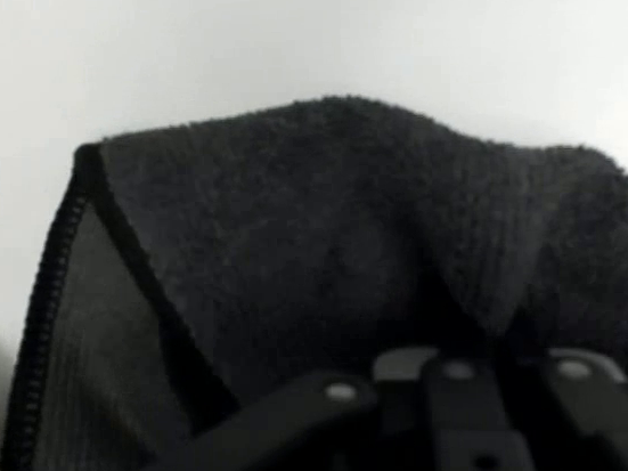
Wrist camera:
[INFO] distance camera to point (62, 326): 16.0 cm
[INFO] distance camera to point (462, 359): 13.1 cm
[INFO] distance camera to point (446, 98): 17.7 cm
